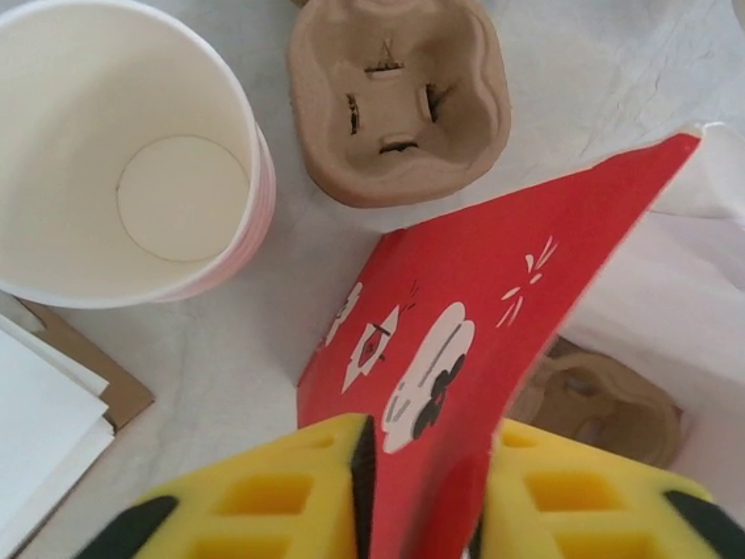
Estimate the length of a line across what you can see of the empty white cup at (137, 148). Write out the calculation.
True size ≈ 8.5 cm
Endpoints: (137, 3), (137, 303)
Apparent size = 303 - 3 = 300 px
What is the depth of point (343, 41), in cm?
26.1
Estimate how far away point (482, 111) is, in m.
0.26
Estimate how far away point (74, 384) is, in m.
0.23
